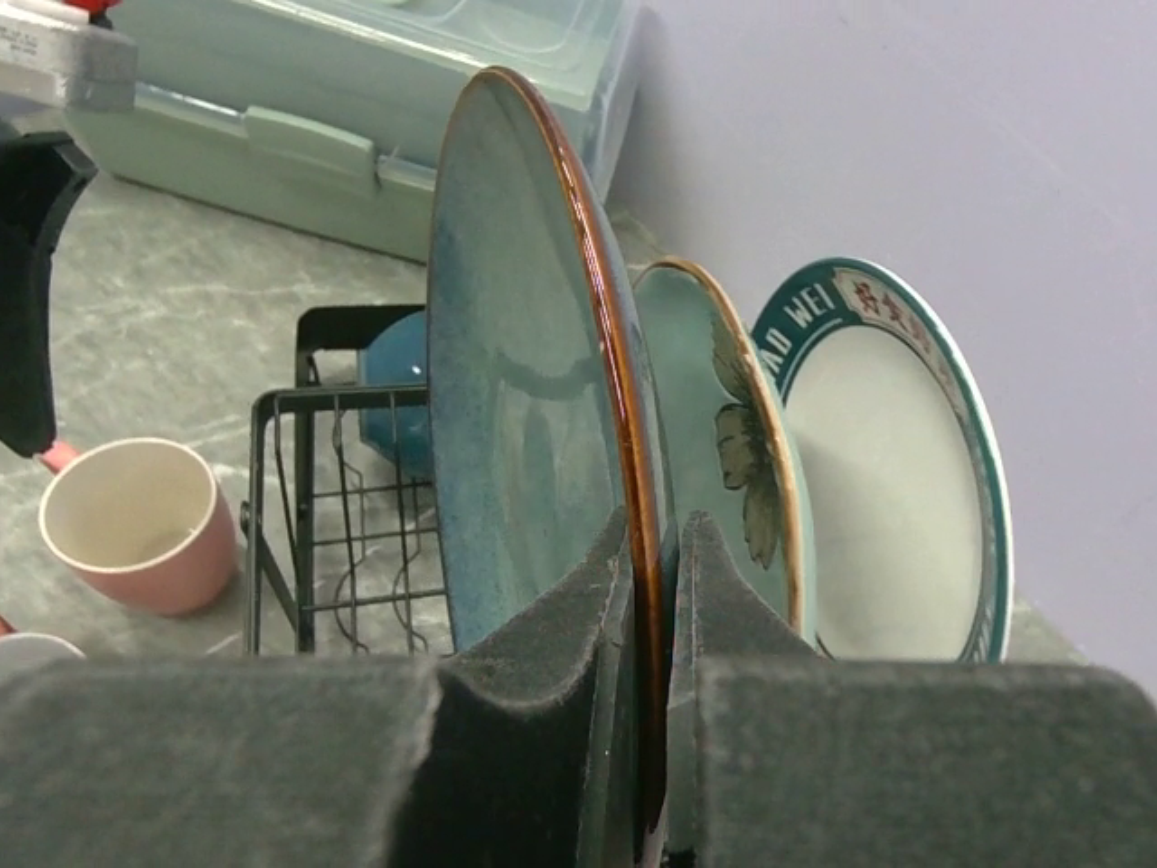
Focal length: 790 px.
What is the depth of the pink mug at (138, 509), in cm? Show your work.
Actual span ≈ 9.6 cm
Endpoints: (138, 438), (138, 606)
Span in pixels = 606 - 438 = 168 px
Depth = focal length * actual span / span in pixels = 790 * 9.6 / 168 = 45.1 cm
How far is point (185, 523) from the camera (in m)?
0.51
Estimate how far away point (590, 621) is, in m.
0.09
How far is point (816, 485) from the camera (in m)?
0.33
